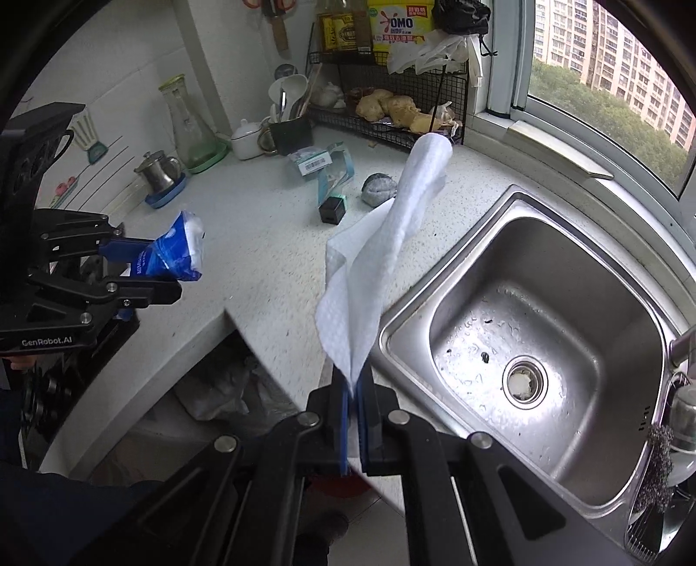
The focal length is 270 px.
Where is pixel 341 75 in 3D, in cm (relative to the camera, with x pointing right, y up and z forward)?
(-1.7, 57.7, 52.3)

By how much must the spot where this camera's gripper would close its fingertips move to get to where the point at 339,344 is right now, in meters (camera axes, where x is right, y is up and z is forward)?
(-0.005, 0.015, -0.016)

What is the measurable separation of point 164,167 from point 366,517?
1.296 m

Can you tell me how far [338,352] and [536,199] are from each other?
19.03 inches

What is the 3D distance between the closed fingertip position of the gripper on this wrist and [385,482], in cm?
16.1

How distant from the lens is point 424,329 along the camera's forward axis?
0.935 ft

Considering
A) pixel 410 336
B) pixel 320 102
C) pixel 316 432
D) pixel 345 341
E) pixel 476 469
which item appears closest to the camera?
pixel 476 469

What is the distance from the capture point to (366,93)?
19.57 inches

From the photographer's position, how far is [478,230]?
350mm

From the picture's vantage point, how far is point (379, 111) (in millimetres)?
457

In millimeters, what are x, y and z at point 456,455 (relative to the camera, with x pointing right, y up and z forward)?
(33, -49, 65)

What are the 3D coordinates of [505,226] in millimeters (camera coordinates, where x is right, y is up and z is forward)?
(255, 110, 366)

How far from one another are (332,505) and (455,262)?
98.4 centimetres

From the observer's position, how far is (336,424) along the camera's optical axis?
0.079m

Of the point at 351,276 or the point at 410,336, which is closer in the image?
the point at 351,276

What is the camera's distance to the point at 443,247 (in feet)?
1.142

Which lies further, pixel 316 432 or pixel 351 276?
pixel 351 276

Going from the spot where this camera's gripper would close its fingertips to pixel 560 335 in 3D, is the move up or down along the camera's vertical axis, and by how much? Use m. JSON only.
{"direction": "down", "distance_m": 0.057}

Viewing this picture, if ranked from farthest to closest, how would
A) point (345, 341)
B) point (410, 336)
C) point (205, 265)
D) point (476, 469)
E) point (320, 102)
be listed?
point (320, 102)
point (205, 265)
point (410, 336)
point (345, 341)
point (476, 469)

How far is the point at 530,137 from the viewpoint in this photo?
375 mm

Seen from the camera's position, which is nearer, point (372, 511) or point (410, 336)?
point (410, 336)

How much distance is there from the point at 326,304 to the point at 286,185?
422 millimetres

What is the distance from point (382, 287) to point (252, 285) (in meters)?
0.279

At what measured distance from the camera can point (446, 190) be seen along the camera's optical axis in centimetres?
41.4

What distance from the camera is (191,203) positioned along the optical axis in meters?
0.496

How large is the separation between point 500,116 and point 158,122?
88.5 centimetres

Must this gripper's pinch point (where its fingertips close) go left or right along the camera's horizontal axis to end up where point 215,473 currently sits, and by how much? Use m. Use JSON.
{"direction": "left", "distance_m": 0.038}
